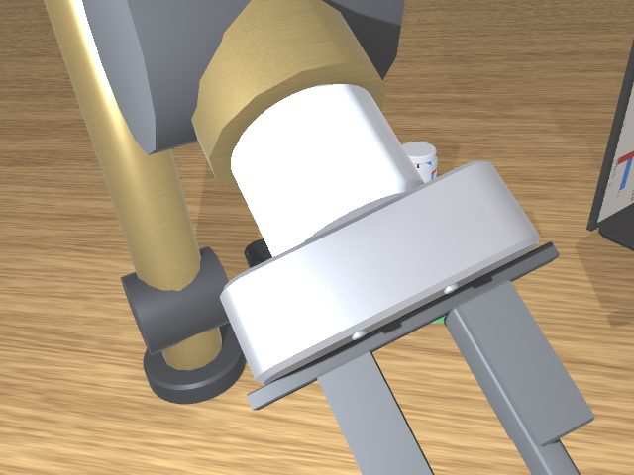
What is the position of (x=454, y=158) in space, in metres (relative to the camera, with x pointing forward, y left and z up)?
(1.216, -0.313, 0.180)

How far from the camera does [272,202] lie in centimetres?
18.5

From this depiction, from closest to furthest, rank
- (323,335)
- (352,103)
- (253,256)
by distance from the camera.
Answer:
1. (323,335)
2. (352,103)
3. (253,256)

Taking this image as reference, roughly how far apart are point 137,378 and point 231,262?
27.4 centimetres

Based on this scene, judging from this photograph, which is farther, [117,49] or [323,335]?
[117,49]

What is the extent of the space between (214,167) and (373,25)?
0.089m

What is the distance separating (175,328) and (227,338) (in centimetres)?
11.8

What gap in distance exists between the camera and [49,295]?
89.4 centimetres

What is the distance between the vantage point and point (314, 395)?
680 millimetres

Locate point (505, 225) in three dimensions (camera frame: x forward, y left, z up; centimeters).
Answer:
(17.5, -6.2, 0.4)

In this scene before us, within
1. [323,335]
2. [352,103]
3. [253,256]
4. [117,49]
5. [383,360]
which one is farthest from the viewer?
[253,256]

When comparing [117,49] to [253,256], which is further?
[253,256]

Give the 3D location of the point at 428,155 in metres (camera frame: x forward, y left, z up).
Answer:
(0.950, -0.199, 0.146)

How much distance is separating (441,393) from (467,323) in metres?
0.533

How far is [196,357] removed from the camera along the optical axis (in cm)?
67.6

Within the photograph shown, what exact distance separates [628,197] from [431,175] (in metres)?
0.326

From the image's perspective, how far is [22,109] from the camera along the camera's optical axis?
1.740 m

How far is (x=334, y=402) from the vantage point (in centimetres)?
16.8

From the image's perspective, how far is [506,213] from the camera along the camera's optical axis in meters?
0.177

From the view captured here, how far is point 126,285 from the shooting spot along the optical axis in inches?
24.27

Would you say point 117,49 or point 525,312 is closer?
point 525,312

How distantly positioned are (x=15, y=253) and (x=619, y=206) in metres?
1.032

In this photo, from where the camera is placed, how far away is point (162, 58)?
183mm
